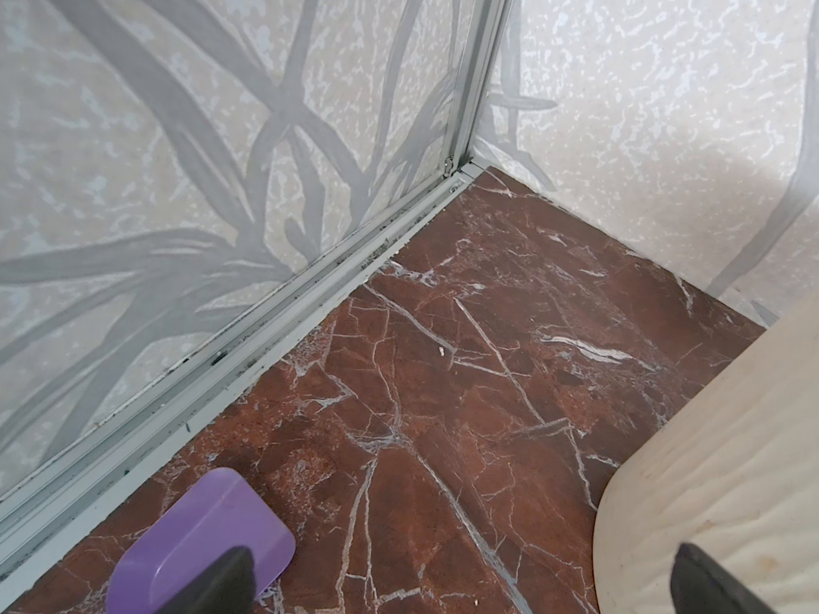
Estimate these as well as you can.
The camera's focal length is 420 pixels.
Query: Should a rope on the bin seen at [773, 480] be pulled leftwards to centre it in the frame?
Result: yes
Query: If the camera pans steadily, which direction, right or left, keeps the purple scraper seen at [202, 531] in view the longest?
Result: left
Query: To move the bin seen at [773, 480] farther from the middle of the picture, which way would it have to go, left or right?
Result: right
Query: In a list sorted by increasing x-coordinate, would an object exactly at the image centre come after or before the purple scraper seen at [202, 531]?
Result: after
